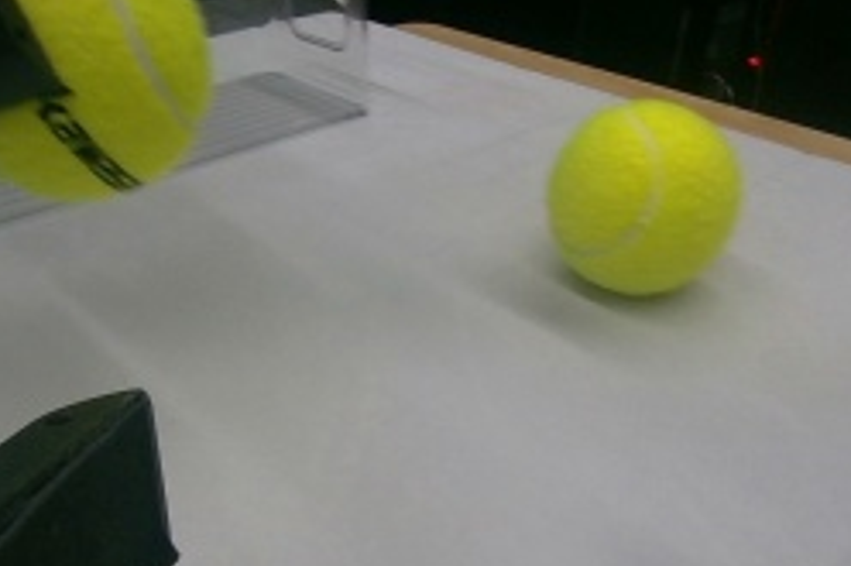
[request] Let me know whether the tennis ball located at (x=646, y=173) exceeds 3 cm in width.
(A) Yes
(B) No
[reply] (A) Yes
